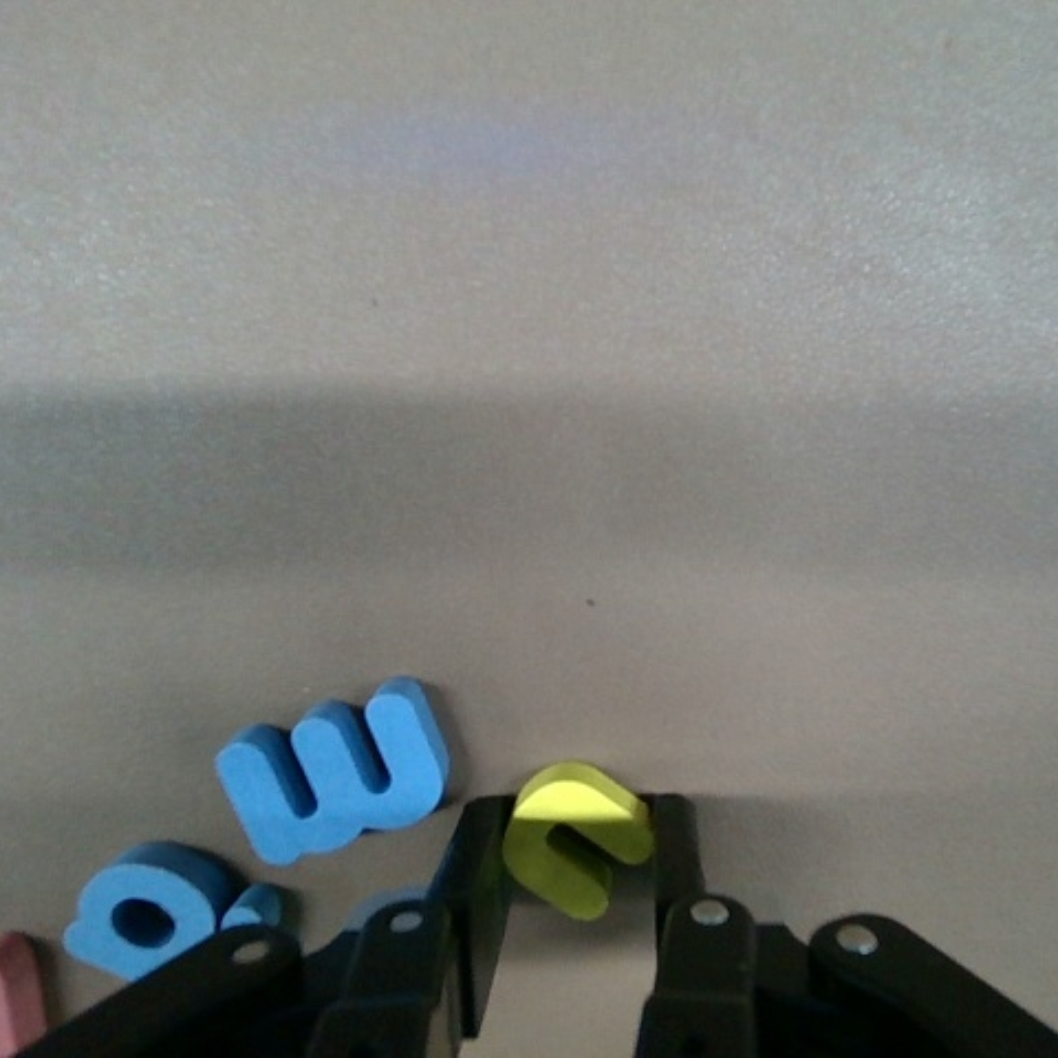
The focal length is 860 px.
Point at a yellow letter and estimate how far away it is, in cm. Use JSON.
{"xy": [574, 834], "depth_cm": 15.6}
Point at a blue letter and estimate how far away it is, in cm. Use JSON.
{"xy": [333, 770], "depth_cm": 14.6}
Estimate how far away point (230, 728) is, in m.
0.152
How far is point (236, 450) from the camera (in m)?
0.142
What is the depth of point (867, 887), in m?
0.161
